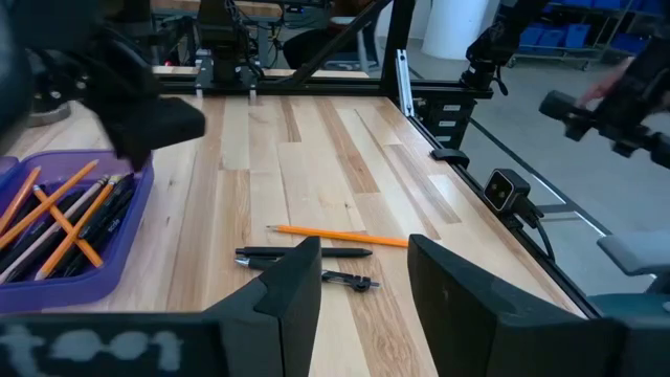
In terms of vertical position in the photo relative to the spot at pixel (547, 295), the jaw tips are further up.
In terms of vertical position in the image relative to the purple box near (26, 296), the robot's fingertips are further up.
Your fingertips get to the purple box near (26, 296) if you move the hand 0.258 m left, 0.114 m down and 0.125 m forward.
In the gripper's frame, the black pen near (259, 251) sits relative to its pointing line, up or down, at 0.124 m down.
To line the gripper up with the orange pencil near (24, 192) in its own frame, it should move 0.359 m left and 0.072 m down.
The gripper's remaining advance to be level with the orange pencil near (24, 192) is 0.253 m.
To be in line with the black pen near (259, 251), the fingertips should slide 0.093 m left.
